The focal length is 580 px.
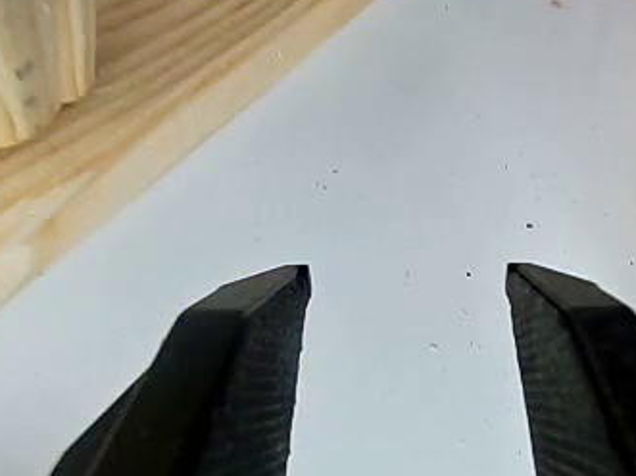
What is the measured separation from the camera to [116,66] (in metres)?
0.165

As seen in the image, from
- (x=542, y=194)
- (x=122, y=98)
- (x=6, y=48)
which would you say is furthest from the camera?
(x=542, y=194)

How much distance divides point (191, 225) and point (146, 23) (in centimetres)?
5.9

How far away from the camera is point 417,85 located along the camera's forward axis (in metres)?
0.219

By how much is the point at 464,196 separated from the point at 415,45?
0.069 metres

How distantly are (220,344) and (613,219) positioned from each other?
0.632 feet

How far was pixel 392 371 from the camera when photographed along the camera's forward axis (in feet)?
0.551

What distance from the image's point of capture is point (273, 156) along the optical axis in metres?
0.189

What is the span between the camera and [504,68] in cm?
23.5

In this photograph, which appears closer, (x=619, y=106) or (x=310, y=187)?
(x=310, y=187)

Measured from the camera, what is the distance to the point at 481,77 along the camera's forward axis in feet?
0.751

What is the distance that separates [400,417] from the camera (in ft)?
0.534

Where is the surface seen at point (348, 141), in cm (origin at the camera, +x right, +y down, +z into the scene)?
(1.1, -3.3, 19.9)

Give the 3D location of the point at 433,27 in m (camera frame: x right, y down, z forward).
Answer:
(0.047, -0.086, 0.234)

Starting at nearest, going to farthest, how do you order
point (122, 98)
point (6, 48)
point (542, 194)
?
point (6, 48) → point (122, 98) → point (542, 194)

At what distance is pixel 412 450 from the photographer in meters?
0.160

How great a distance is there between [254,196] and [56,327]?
0.063 meters

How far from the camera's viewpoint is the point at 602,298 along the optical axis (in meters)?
0.074

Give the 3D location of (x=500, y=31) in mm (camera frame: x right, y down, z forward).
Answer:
(79, -89, 244)

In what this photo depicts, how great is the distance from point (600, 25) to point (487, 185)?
0.124 metres

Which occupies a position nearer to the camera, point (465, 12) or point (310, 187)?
point (310, 187)

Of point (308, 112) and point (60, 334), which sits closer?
point (60, 334)

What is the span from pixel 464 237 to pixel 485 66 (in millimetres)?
82
